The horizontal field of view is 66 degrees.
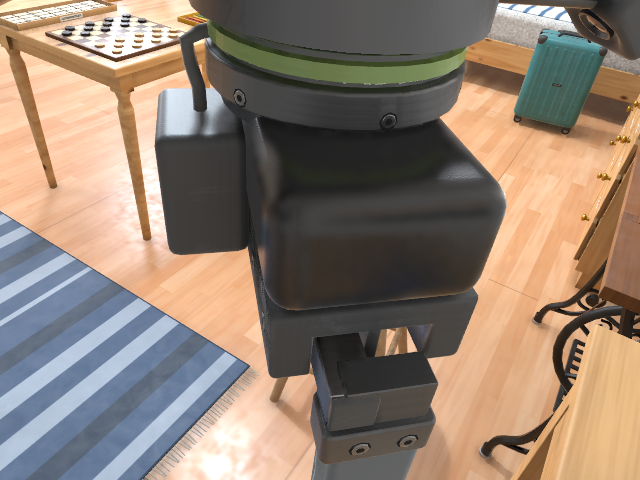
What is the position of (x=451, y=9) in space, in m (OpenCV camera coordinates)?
(0.024, -0.042, 0.090)

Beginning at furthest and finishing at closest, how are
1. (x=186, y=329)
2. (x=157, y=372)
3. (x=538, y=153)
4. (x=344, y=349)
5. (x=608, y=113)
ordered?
(x=608, y=113) → (x=538, y=153) → (x=186, y=329) → (x=157, y=372) → (x=344, y=349)

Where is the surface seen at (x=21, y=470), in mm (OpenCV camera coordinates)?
(-732, 565, 1216)

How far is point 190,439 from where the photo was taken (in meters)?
1.321

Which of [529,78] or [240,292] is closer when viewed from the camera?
[240,292]

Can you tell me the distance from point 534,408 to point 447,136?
1.601 m

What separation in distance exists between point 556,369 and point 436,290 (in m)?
1.235

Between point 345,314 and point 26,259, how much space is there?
2.001 m

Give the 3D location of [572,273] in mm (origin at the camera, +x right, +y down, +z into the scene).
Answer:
(1021, 135, 2005)

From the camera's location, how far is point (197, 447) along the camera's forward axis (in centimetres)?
130.5

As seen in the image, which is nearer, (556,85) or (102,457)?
(102,457)

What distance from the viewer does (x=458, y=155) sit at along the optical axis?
0.101 meters

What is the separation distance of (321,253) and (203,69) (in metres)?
2.800

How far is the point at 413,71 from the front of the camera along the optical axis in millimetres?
99

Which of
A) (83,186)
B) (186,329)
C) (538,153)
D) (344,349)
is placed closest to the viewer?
(344,349)

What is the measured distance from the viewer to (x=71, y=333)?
5.095ft

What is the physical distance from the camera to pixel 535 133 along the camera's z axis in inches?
119.54

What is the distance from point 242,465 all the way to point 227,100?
4.347ft

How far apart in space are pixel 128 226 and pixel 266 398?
981mm

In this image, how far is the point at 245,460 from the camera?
4.229 feet

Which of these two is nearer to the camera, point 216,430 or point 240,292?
point 216,430

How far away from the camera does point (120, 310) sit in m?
1.643

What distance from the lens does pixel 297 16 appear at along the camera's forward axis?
8.7cm
